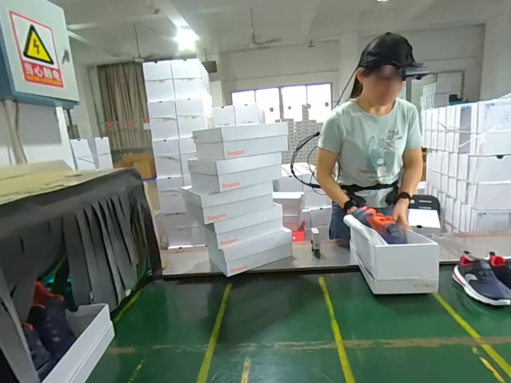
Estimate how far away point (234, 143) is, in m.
1.068
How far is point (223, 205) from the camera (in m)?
1.075
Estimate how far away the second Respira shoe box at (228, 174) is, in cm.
114.1
